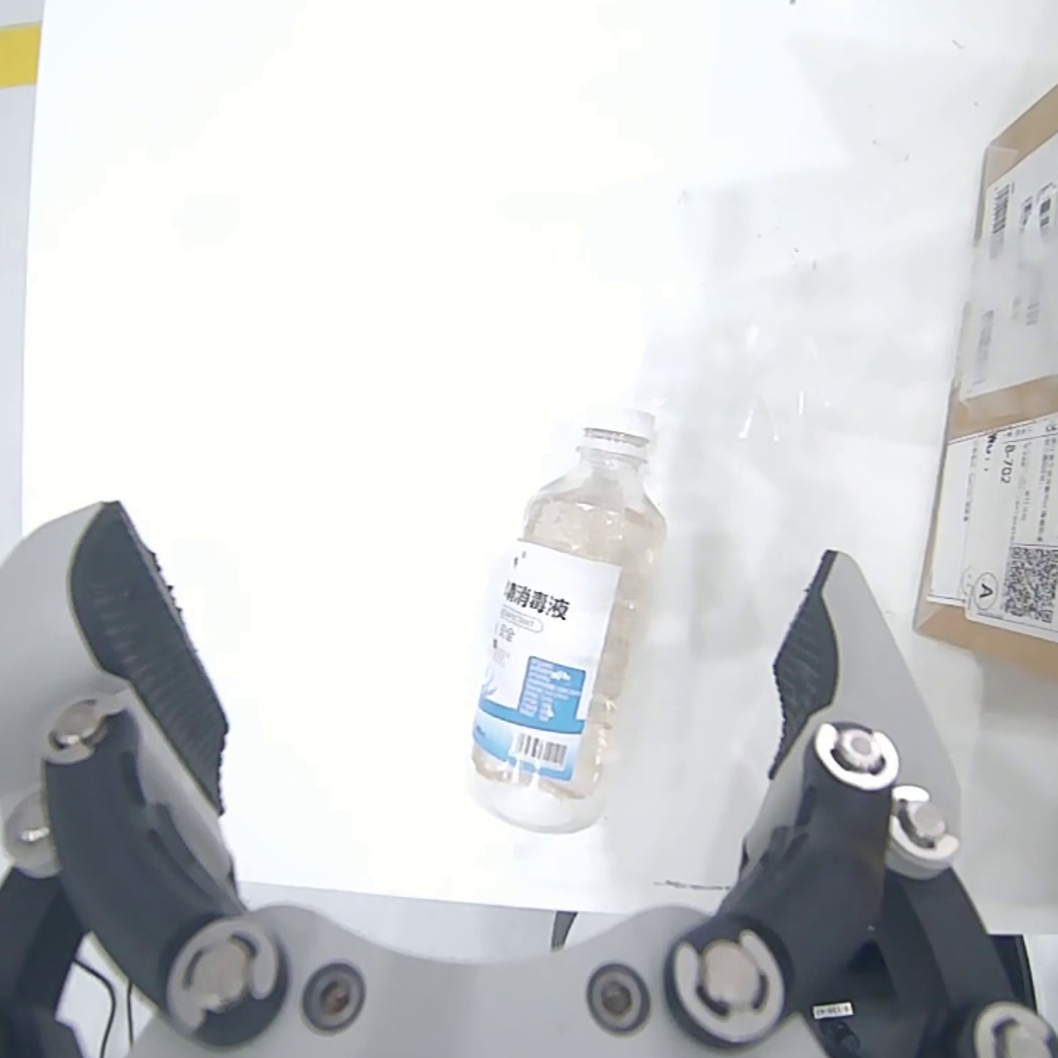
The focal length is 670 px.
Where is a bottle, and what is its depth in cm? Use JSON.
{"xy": [592, 536], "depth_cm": 27.2}
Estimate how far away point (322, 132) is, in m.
0.343
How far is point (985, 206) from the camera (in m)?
0.293
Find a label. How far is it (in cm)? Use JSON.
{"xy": [547, 634], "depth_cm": 26.8}
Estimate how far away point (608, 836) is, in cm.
33.7
